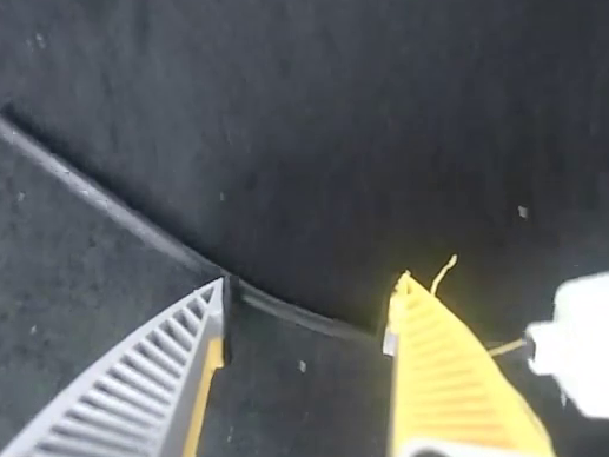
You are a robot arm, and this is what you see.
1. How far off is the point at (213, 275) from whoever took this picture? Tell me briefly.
That's 5 inches.
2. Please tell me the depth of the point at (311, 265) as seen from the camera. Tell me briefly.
The point at (311, 265) sits about 5 inches away.
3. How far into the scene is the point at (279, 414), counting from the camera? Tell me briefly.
The depth is 6 inches.
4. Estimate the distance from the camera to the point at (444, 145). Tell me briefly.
Maybe 5 inches.
